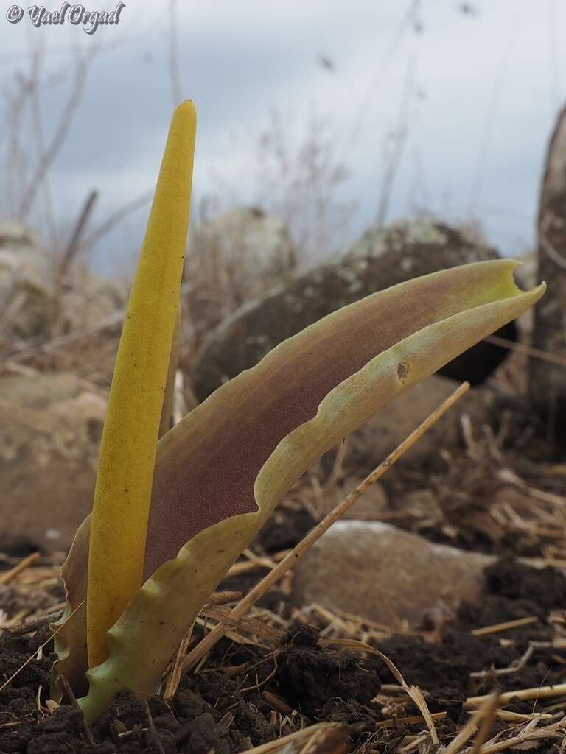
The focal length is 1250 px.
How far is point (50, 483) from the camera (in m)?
0.537
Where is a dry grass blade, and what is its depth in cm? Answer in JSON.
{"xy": [319, 531], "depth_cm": 30.2}
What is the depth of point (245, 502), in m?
0.285
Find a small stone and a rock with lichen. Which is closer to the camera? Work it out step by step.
Small stone: pixel (386, 573), depth ≈ 44.5 cm
Rock with lichen: pixel (342, 290), depth ≈ 65.7 cm
Compare the depths: 44.5 < 65.7
Closer: small stone
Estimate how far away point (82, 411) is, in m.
0.571
